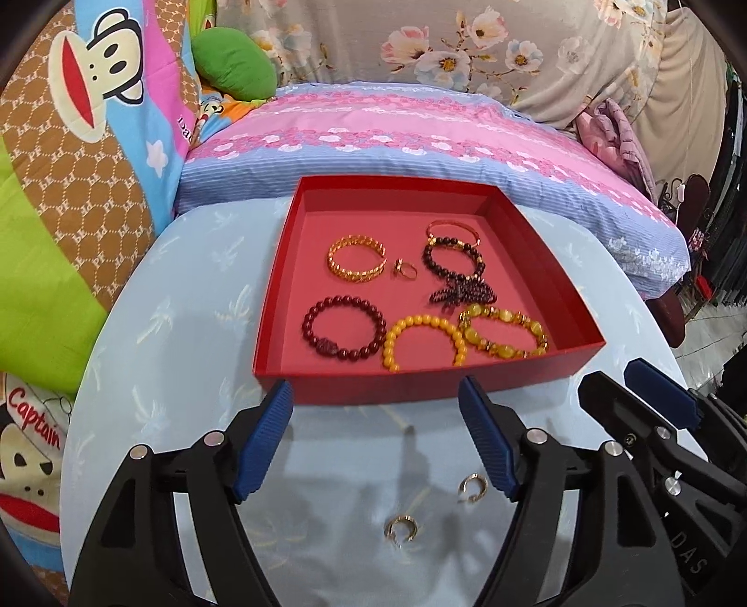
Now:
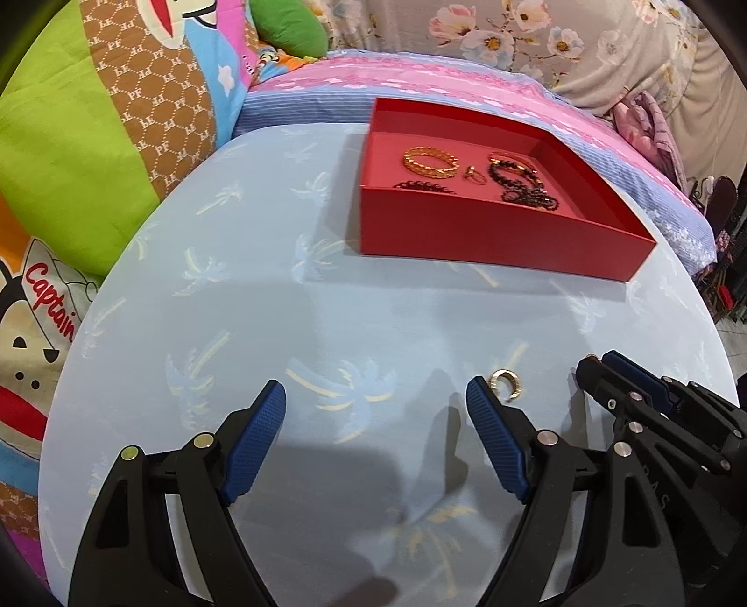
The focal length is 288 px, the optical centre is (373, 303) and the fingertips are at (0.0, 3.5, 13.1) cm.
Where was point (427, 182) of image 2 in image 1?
[347, 296]
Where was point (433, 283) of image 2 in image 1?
[342, 435]
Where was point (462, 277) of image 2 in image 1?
[371, 424]
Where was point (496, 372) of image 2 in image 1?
[395, 518]
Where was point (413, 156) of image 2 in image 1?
[339, 250]
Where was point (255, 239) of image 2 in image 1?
[186, 383]
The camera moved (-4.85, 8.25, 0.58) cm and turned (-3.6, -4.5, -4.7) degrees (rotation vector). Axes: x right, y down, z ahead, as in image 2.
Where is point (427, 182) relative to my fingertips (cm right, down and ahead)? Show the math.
In image 1: (347, 296)
Lens distortion: too large to triangulate
Depth by eye: about 22.9 cm
Right of the camera: about 4.7 cm
Down from the camera: about -10.3 cm
From the fingertips = (right, down, depth) - fingertips = (4.7, -10.3, 22.9) - (0.0, 3.5, 13.1) = (4.7, -13.8, 9.8) cm
Between the fingers? no
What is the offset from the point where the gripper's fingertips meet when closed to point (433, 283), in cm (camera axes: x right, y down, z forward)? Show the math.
In image 1: (342, 435)
Lens distortion: too large to triangulate
Depth by eye: about 16.9 cm
Right of the camera = (x - centre x) * depth / focal length = (433 - 373) * 16.9 / 288 = 3.5 cm
Down from the camera = (y - centre y) * depth / focal length = (283 - 303) * 16.9 / 288 = -1.2 cm
From the fingertips = (right, down, depth) - fingertips = (3.5, -1.2, 16.9) - (0.0, 3.5, 13.1) = (3.5, -4.7, 3.8) cm
Between the fingers? no
